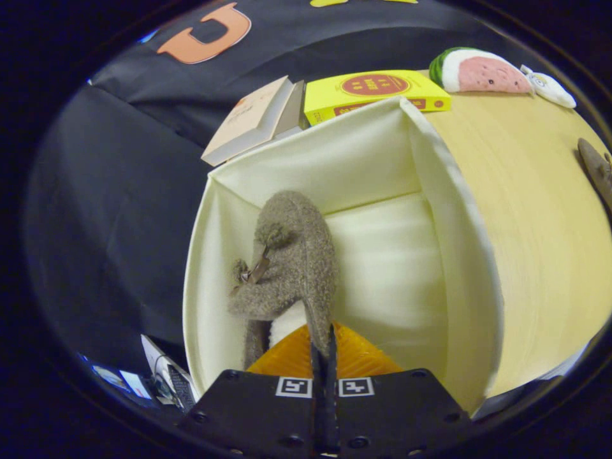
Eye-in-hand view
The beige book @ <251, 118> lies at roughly 31.8 centimetres from the camera.
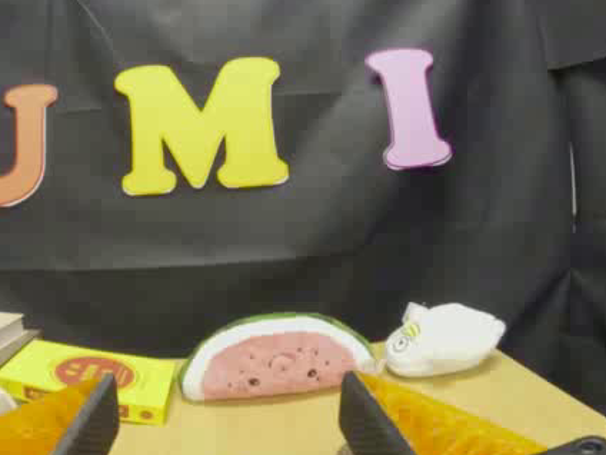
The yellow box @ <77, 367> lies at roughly 65.6 centimetres from the camera.
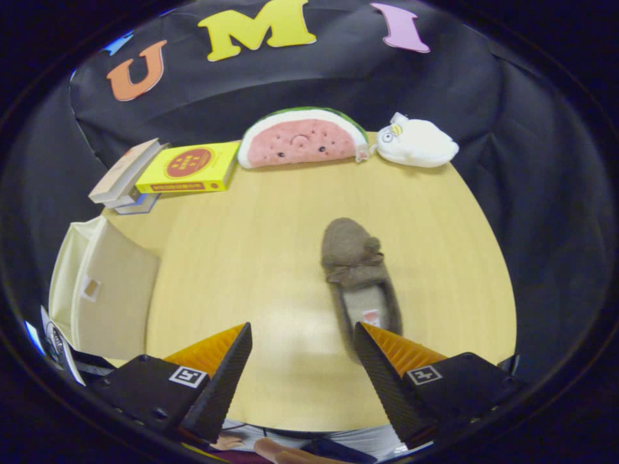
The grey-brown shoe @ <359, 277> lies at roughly 23.7 centimetres from the camera.
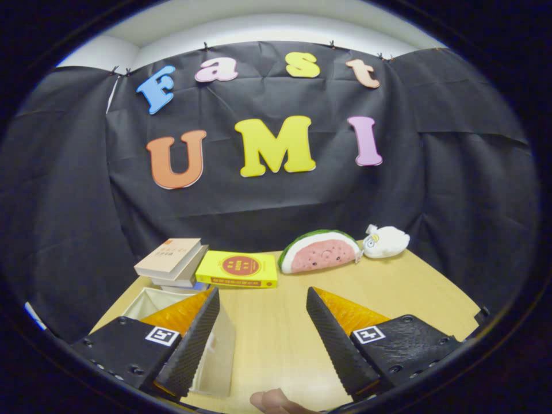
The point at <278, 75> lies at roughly 74.0 centimetres from the camera.
